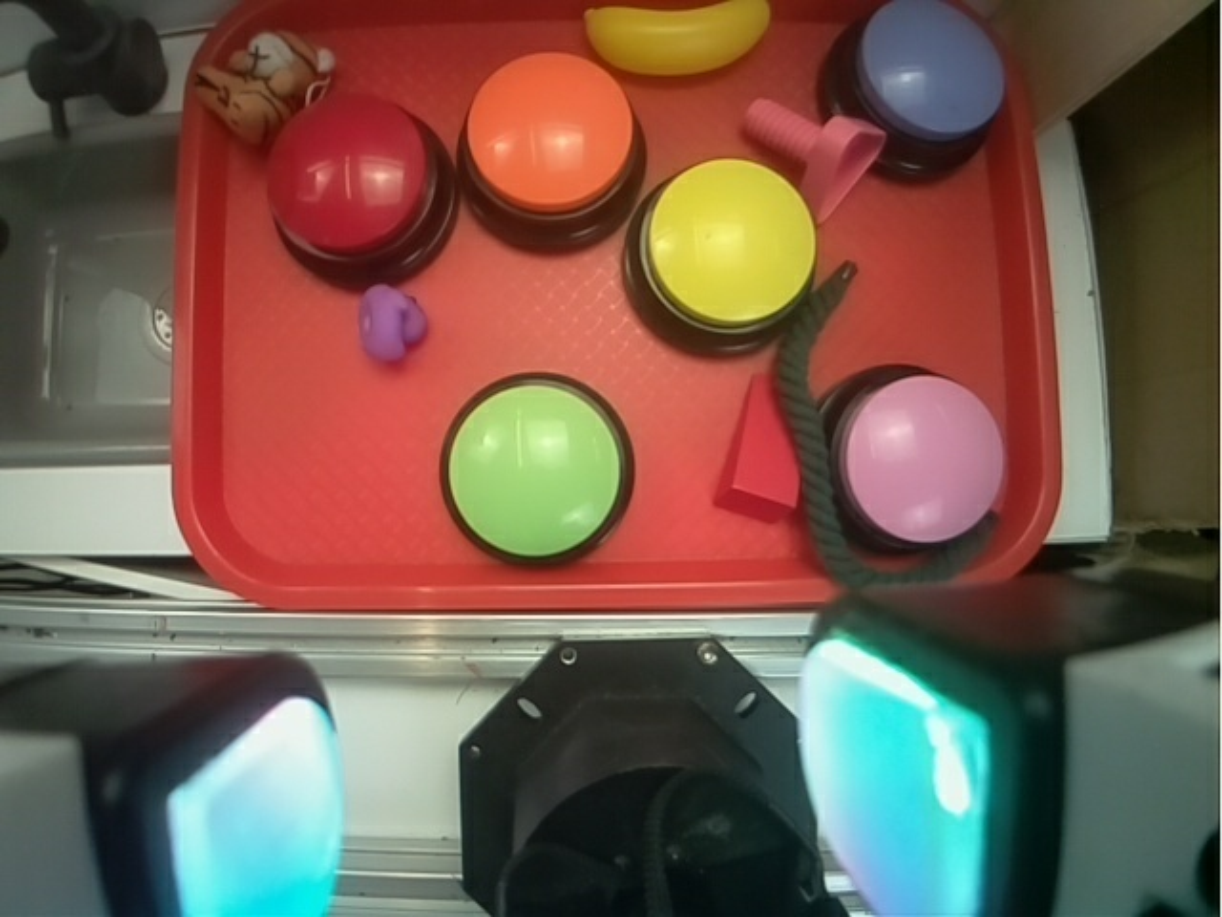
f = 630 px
**Seen in the photo, is the red button near 358,180 positioned left or right of the purple button near 921,75?**
Left

**To get to the purple button near 921,75 in this view, which way must the toy slide, left or right?**
Right

**If the robot picked up the toy, which way would it have to carry it in the image to reach the red button near 358,180, down or up?**
Up

**if the fingers only open to 50 millimetres, is the toy narrow enough for them? True or false?**
True

**Tell me whether the toy needs to go down or up in the image to reach the purple button near 921,75.**
Up

